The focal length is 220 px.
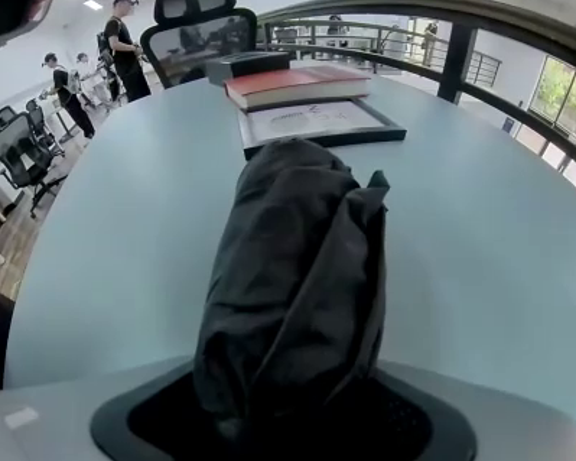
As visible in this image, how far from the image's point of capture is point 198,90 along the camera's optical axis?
546mm

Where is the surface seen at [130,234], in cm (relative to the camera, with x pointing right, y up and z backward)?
(-14.0, -0.2, -16.9)

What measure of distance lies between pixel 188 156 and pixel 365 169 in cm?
21.0

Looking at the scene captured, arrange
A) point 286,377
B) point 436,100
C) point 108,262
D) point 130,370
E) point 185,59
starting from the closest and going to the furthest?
point 286,377 < point 130,370 < point 108,262 < point 436,100 < point 185,59

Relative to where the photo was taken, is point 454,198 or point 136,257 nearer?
point 136,257

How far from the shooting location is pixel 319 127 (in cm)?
26.5

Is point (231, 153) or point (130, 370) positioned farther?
point (231, 153)

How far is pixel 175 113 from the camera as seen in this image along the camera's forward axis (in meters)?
0.409

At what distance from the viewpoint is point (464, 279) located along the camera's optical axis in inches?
4.86

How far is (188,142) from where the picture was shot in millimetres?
288

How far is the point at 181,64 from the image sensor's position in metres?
0.798

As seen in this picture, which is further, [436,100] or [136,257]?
[436,100]

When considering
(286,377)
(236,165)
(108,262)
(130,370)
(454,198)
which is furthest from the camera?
(236,165)

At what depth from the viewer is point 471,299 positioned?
0.113 metres

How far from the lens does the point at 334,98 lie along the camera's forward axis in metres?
0.352

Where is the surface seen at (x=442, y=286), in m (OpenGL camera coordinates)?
(0.100, -0.034, -0.122)

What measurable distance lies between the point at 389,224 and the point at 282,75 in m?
0.393

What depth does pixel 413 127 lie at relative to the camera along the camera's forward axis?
289mm

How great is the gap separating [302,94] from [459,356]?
1.299 ft

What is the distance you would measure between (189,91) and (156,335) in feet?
2.211

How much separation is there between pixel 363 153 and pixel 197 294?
0.709ft

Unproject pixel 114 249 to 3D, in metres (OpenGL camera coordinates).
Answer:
(-0.150, -0.014, -0.158)

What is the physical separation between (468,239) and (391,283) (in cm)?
8.6
